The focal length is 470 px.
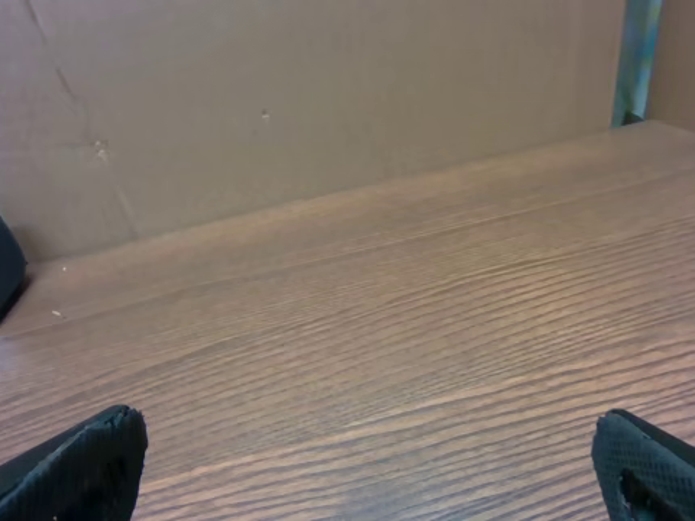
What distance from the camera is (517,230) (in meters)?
0.460

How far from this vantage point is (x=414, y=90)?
0.578 metres

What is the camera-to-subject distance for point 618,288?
0.359 m

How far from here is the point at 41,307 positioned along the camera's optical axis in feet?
1.641

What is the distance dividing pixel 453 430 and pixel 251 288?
0.249 m

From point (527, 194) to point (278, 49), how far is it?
0.326 m

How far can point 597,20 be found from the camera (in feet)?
1.881

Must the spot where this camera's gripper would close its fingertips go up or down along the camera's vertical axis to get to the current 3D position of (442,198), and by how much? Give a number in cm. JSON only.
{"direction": "up", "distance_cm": 10.7}

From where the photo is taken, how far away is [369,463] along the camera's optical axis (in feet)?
0.892

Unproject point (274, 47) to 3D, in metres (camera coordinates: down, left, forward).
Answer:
(-0.239, 0.081, 0.529)

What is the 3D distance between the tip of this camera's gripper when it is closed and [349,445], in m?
0.205

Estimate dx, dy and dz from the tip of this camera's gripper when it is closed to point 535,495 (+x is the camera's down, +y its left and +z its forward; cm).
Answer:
(8.7, -9.2, 14.2)

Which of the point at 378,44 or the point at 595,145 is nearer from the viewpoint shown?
the point at 378,44

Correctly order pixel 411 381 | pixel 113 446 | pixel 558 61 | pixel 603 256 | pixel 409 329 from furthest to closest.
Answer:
pixel 558 61
pixel 603 256
pixel 409 329
pixel 411 381
pixel 113 446

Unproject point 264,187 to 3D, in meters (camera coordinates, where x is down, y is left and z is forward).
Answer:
(-0.093, 0.105, 0.605)

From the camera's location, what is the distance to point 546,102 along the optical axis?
61.4 cm

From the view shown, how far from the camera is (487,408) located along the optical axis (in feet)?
0.946

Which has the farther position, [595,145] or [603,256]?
[595,145]

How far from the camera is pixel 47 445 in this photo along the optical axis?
76 mm

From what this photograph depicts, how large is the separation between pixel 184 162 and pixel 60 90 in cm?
14.2

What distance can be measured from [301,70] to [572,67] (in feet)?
1.158

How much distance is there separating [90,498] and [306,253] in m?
0.416

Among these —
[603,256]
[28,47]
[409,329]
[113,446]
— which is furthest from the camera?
[28,47]

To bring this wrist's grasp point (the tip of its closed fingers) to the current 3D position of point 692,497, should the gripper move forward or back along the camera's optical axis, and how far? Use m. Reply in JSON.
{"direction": "back", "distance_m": 0.031}

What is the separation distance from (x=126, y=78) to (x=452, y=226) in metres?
0.388

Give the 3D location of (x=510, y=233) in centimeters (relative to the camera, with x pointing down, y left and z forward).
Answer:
(-2.6, -16.2, 45.7)

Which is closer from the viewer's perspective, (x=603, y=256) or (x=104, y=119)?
(x=603, y=256)
